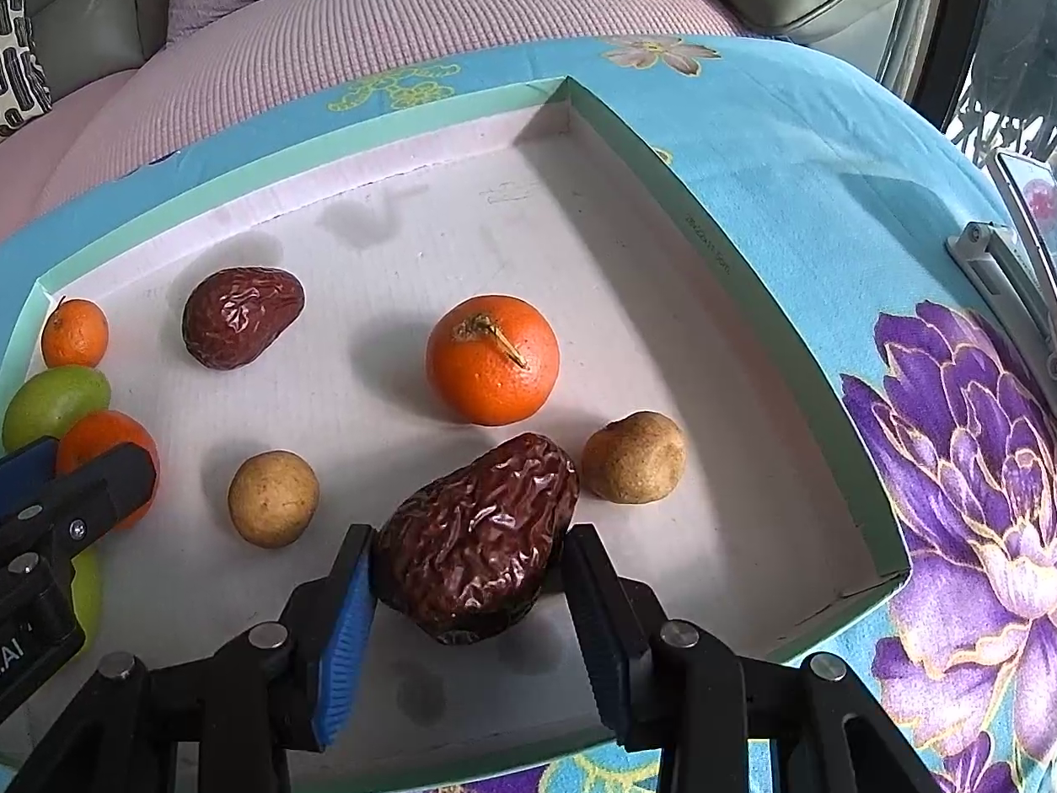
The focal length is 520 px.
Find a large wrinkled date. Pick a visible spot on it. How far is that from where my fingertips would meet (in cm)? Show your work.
Where the fingertips would meet: at (472, 548), depth ~ 12.9 cm
Large wrinkled date: at (480, 533), depth ~ 10.4 cm
Ahead = object depth - fingertip depth = 10.4 - 12.9 = -2.5 cm
Right of the fingertips ~ 0.2 cm
Down from the fingertips ~ -1.0 cm
Total distance = sqrt(ahead**2 + right**2 + down**2) = sqrt((-2.5)**2 + 0.2**2 + (-1.0)**2) = 2.7 cm
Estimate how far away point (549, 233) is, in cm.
17.9
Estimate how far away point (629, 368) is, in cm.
14.7
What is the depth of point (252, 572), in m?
0.13
